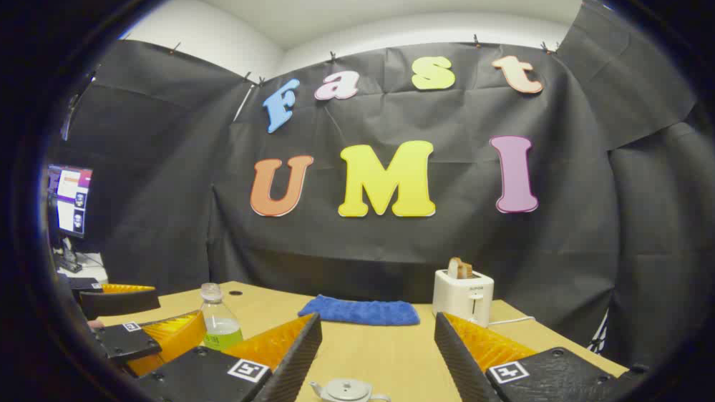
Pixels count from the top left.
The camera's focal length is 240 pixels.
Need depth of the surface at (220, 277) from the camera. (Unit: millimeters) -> Somewhere near 971 mm.
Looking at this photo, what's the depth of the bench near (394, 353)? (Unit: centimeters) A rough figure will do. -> Roughly 38 cm.
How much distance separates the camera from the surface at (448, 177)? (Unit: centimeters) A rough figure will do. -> Somewhere near 73 cm.
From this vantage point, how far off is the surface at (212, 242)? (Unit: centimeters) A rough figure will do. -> I'd say 102 cm.
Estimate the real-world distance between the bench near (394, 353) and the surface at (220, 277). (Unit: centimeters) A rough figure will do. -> About 99 cm, straight-line.
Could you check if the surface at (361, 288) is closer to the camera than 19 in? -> No.
